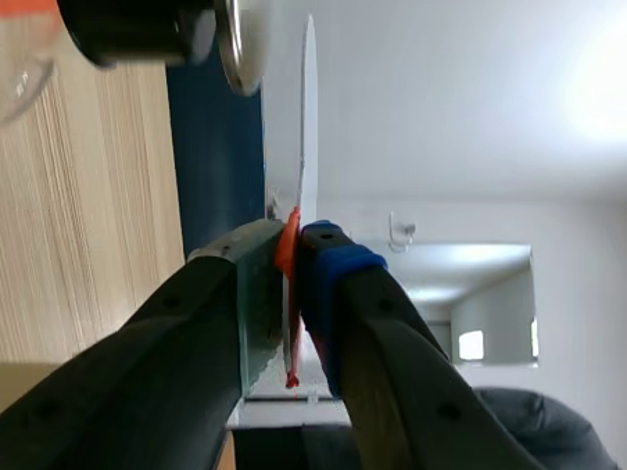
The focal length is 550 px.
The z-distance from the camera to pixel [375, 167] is 241.7 cm.
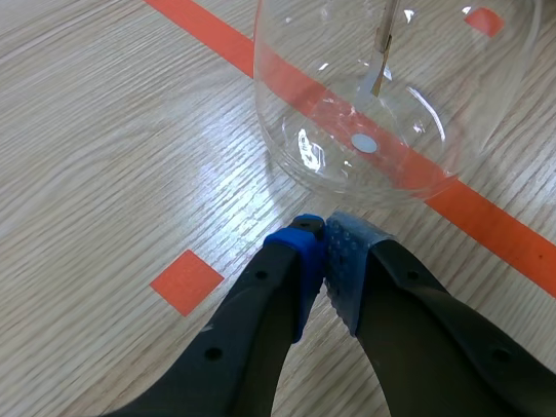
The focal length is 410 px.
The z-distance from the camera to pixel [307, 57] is 21.4 cm.
